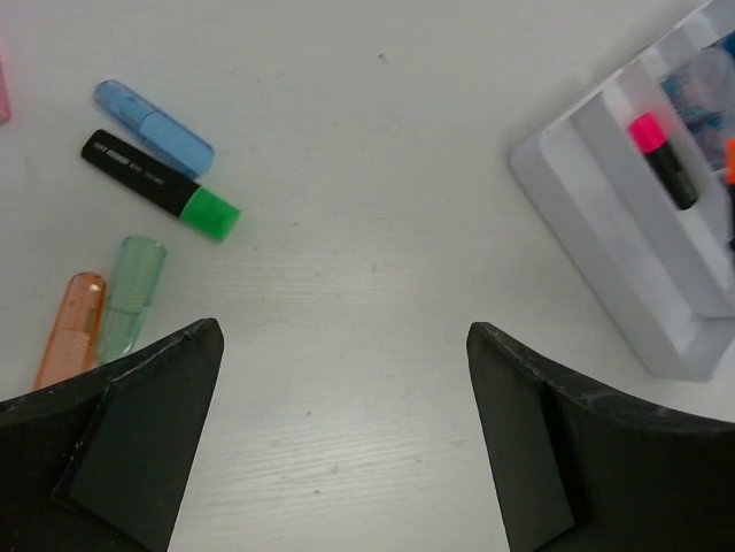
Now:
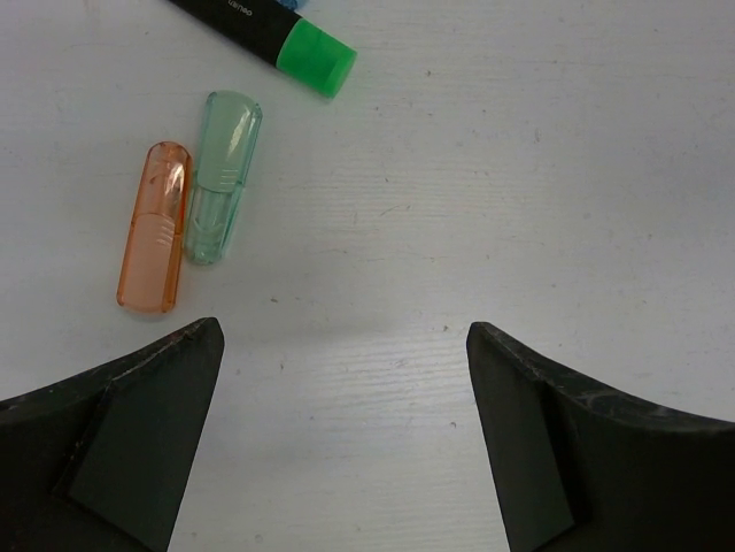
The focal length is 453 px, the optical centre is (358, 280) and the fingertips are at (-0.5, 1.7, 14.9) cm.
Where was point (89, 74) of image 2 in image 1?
[22, 219]
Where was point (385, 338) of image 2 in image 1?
[259, 424]
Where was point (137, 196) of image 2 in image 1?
[57, 315]
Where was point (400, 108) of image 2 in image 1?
[273, 249]
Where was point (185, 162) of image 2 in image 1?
[101, 288]
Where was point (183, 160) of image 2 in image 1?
[100, 286]
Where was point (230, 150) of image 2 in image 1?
[140, 279]
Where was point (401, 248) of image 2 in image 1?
[274, 352]
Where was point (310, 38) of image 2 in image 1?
[207, 200]
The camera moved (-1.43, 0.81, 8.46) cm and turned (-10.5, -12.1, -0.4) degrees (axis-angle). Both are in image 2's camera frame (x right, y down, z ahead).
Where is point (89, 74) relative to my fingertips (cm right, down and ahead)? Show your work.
Same point in image 1: (22, 219)
Lens distortion: small
Corrected for the turn = (22, 219) rotated by (10.5, 12.1, 0.4) degrees = (143, 142)
Shift in y = 142 - 74 = 68 px
Pixels from centre = 142 - 280 = -138 px
Depth = (focal length × move down - pixels from centre × move ahead) / shift = (453 × 0.81 - (-138) × 8.46) / 68 = (366.93 - (-1167.48)) / 68 = 1534.41 / 68 = 22.6 cm
Right of the camera ≈ -13.7 cm
Down from the camera ≈ -10.4 cm
Offset = (right, down, depth) - fingertips = (-13.7, -10.4, 22.6) - (-0.5, 1.7, 14.9) = (-13.2, -12.1, 7.7) cm
If I closed now, would that point be between the fingertips? no
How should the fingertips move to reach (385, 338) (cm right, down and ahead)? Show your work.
Same point in image 1: (259, 424)
Lens distortion: small
Corrected for the turn = (259, 424) rotated by (10.5, 12.1, 0.4) degrees = (358, 334)
Shift in x = 358 - 385 = -27 px
Pixels from centre = 358 - 358 = 0 px
Depth = (focal length × move right - pixels from centre × move ahead) / shift = (453 × (-1.43) - 0 × 8.46) / (-27) = (-647.79 - 0) / (-27) = -647.79 / (-27) = 24.0 cm
Right of the camera = (x - centre x) × depth / focal length = (385 - 358) × 24.0 / 453 = 1.4 cm
Down from the camera = (y - centre y) × depth / focal length = (338 - 280) × 24.0 / 453 = 3.1 cm
Offset = (right, down, depth) - fingertips = (1.4, 3.1, 24.0) - (-0.5, 1.7, 14.9) = (1.9, 1.4, 9.1) cm
If I closed now, would that point be between the fingertips? no
